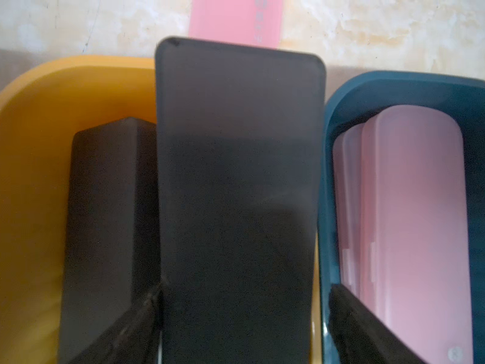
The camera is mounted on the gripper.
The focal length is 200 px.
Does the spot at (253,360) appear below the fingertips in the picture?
yes
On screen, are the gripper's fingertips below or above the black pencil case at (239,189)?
below
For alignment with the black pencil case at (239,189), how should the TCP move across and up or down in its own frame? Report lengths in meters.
left 0.003 meters, up 0.047 meters
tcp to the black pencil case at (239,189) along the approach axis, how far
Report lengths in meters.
0.011 meters
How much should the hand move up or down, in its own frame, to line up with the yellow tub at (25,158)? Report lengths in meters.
up 0.049 meters
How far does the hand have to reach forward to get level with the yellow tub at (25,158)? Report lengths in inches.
1.5 inches
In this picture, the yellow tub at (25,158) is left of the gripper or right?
left
